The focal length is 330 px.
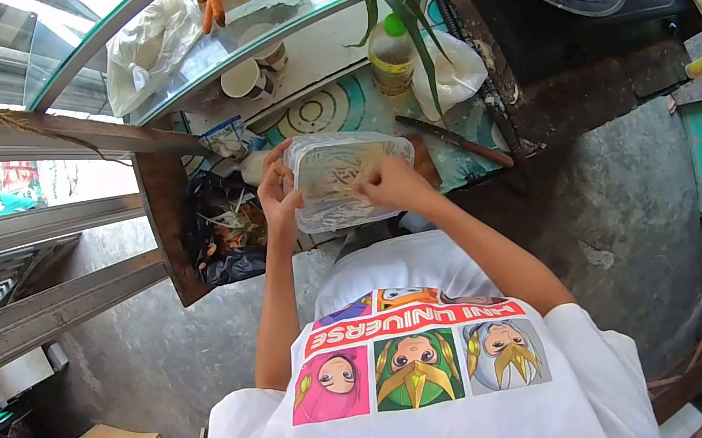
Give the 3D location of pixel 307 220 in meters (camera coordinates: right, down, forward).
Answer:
(-0.067, 0.003, 0.495)

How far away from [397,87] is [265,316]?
0.44 m

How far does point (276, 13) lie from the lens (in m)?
0.56

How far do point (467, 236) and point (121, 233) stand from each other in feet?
6.14

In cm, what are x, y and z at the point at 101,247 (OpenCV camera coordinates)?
(-150.8, 18.9, 154.3)

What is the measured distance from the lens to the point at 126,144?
0.37 meters

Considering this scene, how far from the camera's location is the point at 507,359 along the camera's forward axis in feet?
0.69

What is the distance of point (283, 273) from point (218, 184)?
236 mm

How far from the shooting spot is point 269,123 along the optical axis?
61.2 cm

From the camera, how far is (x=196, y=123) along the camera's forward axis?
594 millimetres

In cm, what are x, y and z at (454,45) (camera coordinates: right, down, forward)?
(17.8, -29.8, 48.3)

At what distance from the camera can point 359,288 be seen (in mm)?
447

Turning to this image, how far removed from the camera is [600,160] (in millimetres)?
1239

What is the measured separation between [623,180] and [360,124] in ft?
5.02

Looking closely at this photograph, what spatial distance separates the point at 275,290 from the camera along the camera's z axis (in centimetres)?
43.3

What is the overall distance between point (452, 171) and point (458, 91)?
162 millimetres

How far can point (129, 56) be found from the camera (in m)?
0.36

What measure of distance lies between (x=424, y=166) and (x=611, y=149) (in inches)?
53.24
